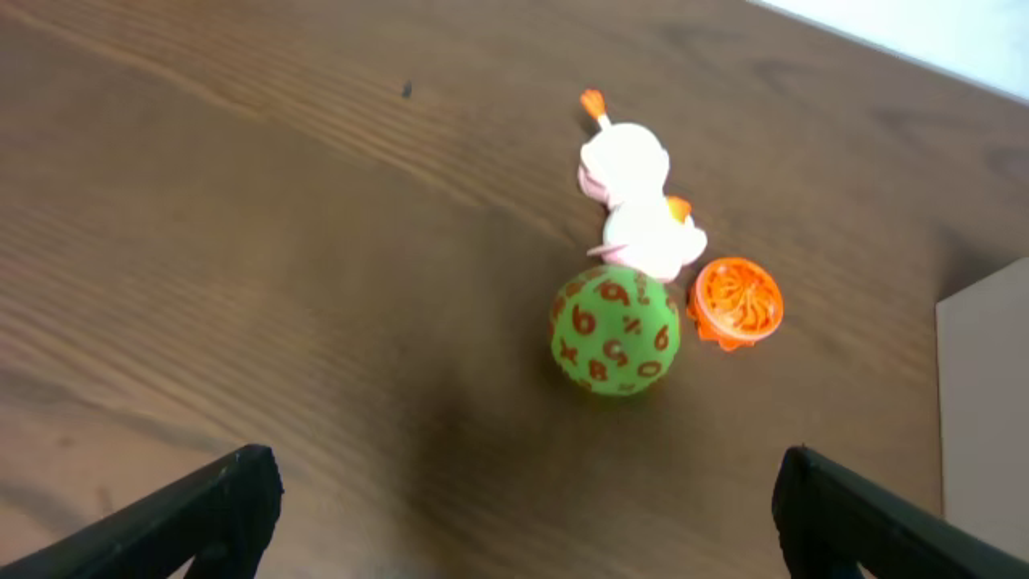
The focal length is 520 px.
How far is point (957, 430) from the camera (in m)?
0.292
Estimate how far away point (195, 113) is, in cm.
33.5
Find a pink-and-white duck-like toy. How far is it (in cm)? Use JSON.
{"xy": [655, 242], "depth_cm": 28.5}
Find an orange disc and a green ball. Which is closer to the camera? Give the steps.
Orange disc: pixel (733, 296), depth ≈ 29.8 cm
Green ball: pixel (613, 312), depth ≈ 23.6 cm
Comparison: 23.6 < 29.8
Closer: green ball
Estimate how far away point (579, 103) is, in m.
0.391
